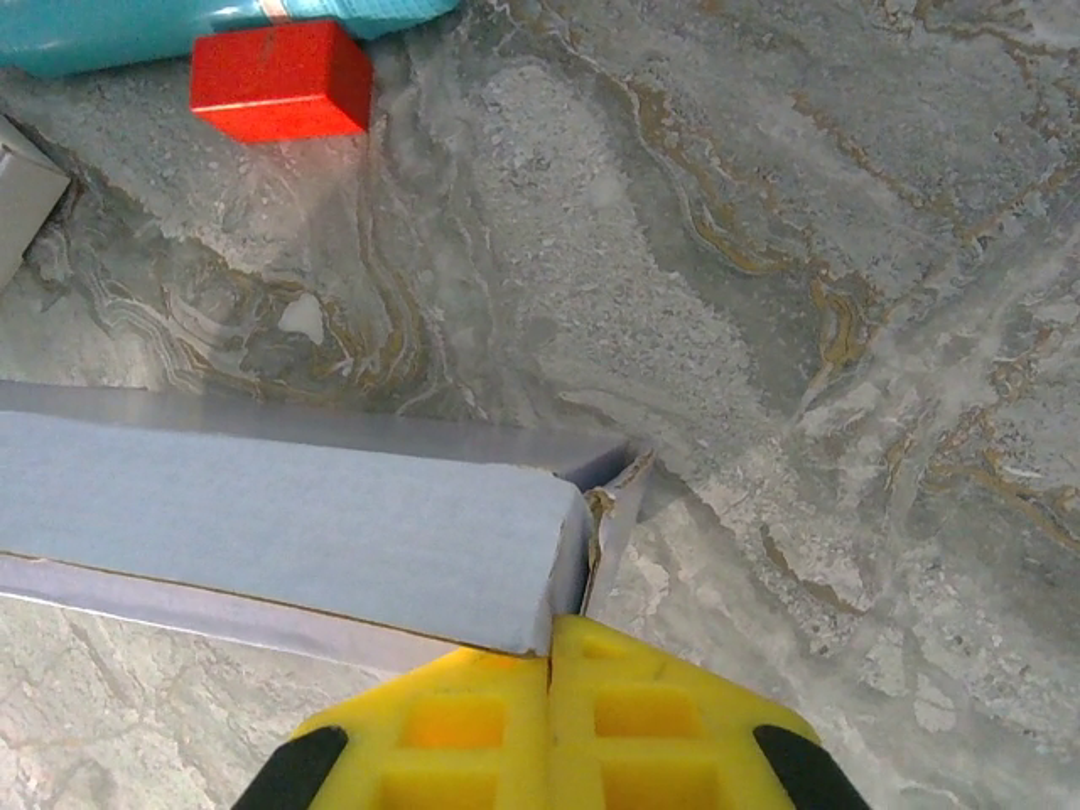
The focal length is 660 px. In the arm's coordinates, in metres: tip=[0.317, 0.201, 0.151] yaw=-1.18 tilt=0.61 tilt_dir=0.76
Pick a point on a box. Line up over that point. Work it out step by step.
Box: pixel (373, 540)
Spot straight below the gripper: (645, 555)
Gap right in the image: about -0.021 m
Gap up in the image: about 0.017 m
Image right, in the arm's axes = (cos(yaw), sin(yaw)) = (cos(-1.18), sin(-1.18)) = (0.381, -0.925)
Image up, in the arm's axes = (-sin(yaw), cos(yaw)) = (0.925, 0.381)
Move = gap right * image right + gap up * image up = -0.021 * (0.381, -0.925) + 0.017 * (0.925, 0.381) = (0.008, 0.026) m
Target = tip + move = (0.317, 0.201) + (0.008, 0.026) = (0.325, 0.227) m
Length of the move = sqrt(0.008^2 + 0.026^2) = 0.027 m
Lined up before the move (within 0.02 m)? 0.027 >= 0.02, so no
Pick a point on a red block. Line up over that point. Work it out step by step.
Red block: pixel (279, 83)
Spot straight below the gripper: (645, 555)
Gap right in the image: about -0.121 m
Gap up in the image: about 0.170 m
Image right, in the arm's axes = (cos(yaw), sin(yaw)) = (cos(-1.18), sin(-1.18)) = (0.381, -0.925)
Image up, in the arm's axes = (-sin(yaw), cos(yaw)) = (0.925, 0.381)
Move = gap right * image right + gap up * image up = -0.121 * (0.381, -0.925) + 0.170 * (0.925, 0.381) = (0.111, 0.177) m
Target = tip + move = (0.317, 0.201) + (0.111, 0.177) = (0.428, 0.378) m
Length of the move = sqrt(0.111^2 + 0.177^2) = 0.209 m
Lined up before the move (within 0.02 m)? 0.209 >= 0.02, so no
